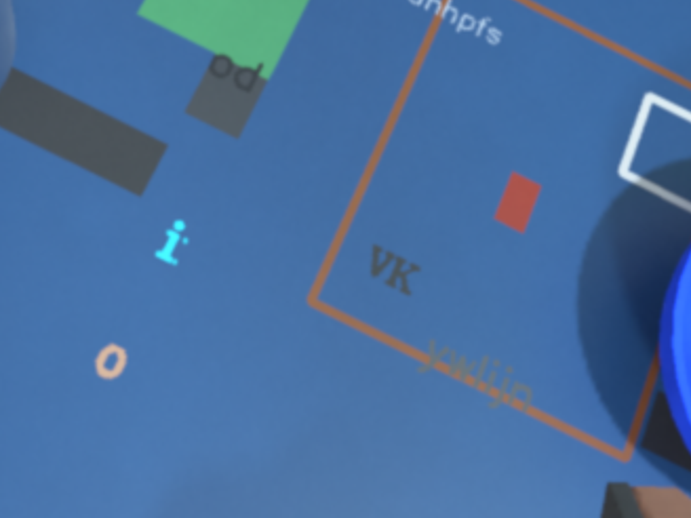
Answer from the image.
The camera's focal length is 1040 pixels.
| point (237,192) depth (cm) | 35 |
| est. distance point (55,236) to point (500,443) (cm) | 16 |
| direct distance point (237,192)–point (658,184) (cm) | 16 |
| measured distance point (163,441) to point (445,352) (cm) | 10 |
